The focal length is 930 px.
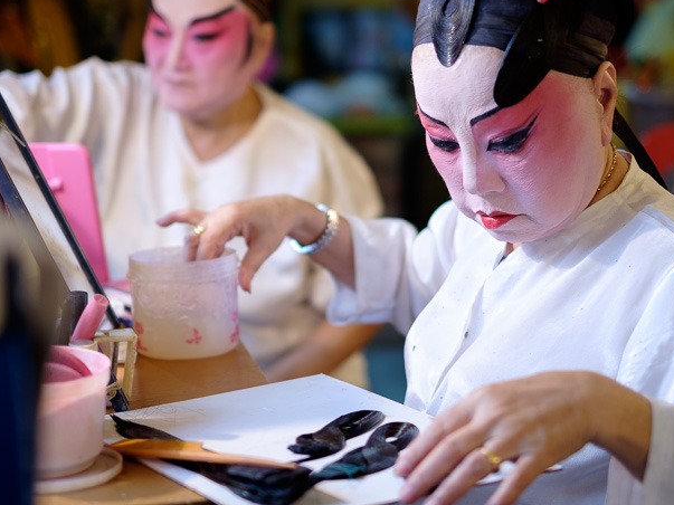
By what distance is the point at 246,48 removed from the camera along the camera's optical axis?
1.68 meters

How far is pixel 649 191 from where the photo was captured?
3.11 feet

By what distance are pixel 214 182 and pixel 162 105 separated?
183 millimetres

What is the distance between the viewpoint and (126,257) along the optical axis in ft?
5.27

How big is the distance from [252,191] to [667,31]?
2438 mm

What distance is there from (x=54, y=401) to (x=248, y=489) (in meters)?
0.16

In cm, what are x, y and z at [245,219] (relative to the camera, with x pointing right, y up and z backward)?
(-12, 4, -119)

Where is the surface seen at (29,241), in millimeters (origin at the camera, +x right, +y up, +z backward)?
(-288, 10, -880)

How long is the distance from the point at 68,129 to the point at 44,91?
8 cm

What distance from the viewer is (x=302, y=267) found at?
1653 millimetres

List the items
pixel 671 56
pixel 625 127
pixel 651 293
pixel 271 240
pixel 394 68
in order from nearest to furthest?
pixel 651 293
pixel 625 127
pixel 271 240
pixel 671 56
pixel 394 68

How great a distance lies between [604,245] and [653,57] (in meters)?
2.93

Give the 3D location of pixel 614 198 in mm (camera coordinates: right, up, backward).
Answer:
(279, 55, -933)

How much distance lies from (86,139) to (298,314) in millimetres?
500

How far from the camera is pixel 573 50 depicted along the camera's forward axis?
86 cm

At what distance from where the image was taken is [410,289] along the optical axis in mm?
1282

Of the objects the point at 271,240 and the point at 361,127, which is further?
the point at 361,127

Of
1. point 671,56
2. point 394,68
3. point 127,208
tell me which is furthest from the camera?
point 394,68

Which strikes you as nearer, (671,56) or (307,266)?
(307,266)

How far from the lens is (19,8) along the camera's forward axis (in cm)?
191

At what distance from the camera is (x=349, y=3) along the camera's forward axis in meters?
4.29

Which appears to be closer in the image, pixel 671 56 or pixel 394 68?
pixel 671 56

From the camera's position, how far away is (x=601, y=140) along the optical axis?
91 cm
